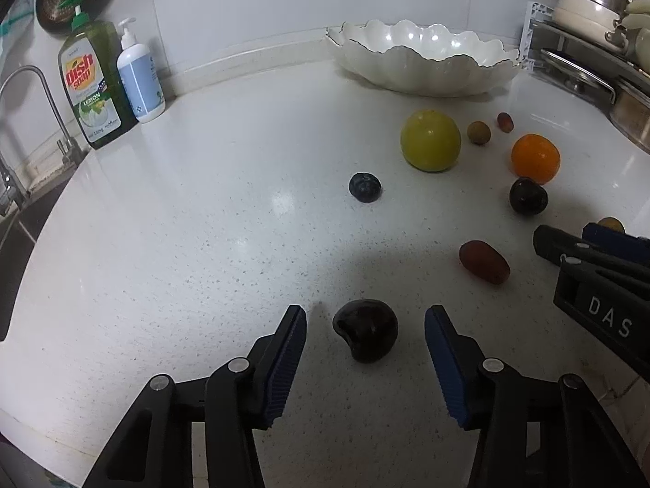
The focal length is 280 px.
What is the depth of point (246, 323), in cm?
13.8
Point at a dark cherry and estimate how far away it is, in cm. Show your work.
Pixel: (366, 336)
Edges: (350, 301), (386, 354)
Apparent size = √((386 - 350)² + (354 - 301)²) = 64 px
Real size ≈ 2.9 cm
Distance = focal length × real size / apparent size = 280 × 2.9 / 64 = 12.7 cm
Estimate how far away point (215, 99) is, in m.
0.35
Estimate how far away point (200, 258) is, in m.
0.17
